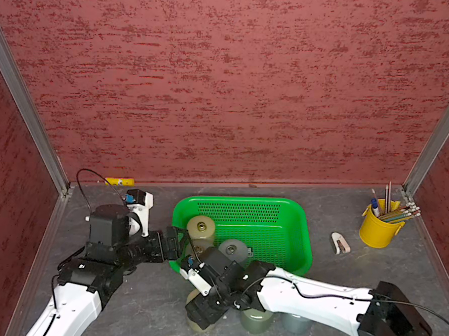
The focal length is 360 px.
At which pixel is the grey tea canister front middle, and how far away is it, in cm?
(239, 250), 95.3 cm
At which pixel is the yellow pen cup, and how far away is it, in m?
(378, 230), 1.026 m
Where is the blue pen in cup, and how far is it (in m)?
(374, 204), 1.032 m
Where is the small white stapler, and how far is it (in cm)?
(337, 238), 107.3 cm
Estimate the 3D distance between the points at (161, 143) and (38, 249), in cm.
50.3
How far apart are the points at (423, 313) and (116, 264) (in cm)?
80.0
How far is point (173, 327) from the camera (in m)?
0.922
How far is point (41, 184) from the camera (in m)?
1.145
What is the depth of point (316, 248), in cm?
108.3
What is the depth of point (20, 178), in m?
1.015
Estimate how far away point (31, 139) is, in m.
1.079
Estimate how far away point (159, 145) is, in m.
1.147
